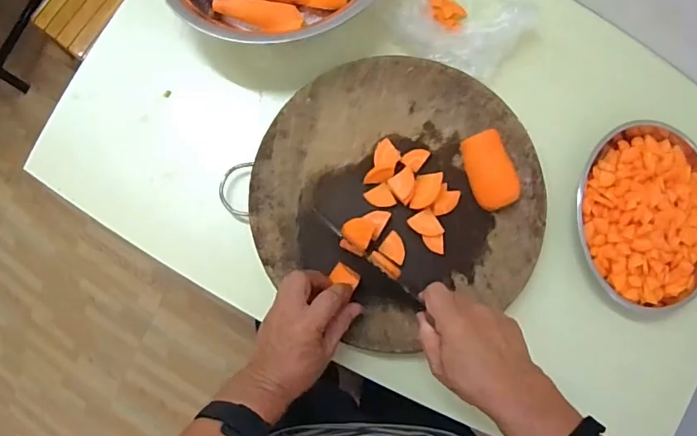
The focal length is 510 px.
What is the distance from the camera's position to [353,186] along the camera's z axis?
1.811ft

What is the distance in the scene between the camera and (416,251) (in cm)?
54.4

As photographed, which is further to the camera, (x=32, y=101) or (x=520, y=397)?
(x=32, y=101)

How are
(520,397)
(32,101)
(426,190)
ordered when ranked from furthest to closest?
(32,101) > (426,190) > (520,397)

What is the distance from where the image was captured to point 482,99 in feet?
1.862

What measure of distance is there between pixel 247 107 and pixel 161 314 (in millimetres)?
791

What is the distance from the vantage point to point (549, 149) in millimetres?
593

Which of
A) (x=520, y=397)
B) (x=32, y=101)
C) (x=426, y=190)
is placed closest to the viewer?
(x=520, y=397)

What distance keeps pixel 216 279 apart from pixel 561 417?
37.9 centimetres

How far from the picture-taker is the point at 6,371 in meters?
1.177

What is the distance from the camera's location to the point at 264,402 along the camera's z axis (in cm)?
43.6

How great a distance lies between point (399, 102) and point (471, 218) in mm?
153

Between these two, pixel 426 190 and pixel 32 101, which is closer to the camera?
pixel 426 190

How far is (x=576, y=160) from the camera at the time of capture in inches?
23.28

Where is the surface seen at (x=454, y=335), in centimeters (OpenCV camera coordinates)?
(8.8, 9.8, 41.1)

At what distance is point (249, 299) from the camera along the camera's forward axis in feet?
1.782

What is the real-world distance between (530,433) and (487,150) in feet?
1.009

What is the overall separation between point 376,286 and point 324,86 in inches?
9.06

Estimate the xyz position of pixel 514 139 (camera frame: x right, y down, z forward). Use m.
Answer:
(0.192, -0.090, 0.563)

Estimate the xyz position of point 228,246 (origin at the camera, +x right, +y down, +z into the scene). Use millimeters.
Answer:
(-132, 32, 551)

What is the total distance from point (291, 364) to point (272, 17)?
0.391m

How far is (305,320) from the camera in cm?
46.1
